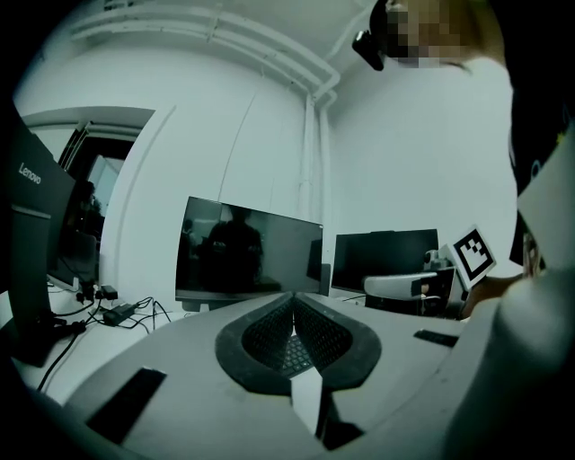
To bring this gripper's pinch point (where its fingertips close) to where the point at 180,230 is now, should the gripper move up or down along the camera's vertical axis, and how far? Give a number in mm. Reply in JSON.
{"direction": "up", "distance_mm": 44}

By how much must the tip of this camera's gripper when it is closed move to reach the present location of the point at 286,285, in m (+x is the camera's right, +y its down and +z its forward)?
(-0.022, 0.191, 0.449)

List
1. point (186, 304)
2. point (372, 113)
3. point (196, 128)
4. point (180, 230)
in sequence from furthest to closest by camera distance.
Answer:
point (372, 113), point (196, 128), point (180, 230), point (186, 304)

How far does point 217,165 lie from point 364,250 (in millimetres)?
938

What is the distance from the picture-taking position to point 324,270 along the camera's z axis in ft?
2.665

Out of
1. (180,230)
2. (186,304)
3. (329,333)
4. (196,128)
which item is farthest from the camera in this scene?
(196,128)

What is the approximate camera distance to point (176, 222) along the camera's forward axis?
0.551 m

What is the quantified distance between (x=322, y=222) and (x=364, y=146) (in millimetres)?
829

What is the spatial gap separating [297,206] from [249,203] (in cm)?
34.3

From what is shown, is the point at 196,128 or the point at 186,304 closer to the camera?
the point at 186,304

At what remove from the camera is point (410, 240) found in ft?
1.667

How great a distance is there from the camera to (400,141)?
2.575 feet

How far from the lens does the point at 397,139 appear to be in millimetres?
803

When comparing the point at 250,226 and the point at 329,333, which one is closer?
the point at 329,333

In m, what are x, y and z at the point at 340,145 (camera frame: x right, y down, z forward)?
(0.537, -0.864, 1.241)

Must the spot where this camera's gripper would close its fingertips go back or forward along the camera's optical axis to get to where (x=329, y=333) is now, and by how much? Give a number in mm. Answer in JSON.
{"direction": "back", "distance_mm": 44}

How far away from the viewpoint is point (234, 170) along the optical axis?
0.734 meters

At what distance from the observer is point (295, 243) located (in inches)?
23.81

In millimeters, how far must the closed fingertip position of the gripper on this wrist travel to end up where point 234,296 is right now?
449

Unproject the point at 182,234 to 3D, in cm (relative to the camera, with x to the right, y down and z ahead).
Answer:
(-36.2, 2.2, 39.3)

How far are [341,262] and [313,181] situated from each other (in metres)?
0.669

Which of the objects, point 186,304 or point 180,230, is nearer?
point 186,304

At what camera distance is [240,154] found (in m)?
0.762

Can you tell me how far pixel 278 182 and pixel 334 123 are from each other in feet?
4.145

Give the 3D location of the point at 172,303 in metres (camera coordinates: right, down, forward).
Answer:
(-0.542, 0.349, 0.470)

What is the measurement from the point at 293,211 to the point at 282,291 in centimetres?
53.7

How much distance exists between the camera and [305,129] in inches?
40.86
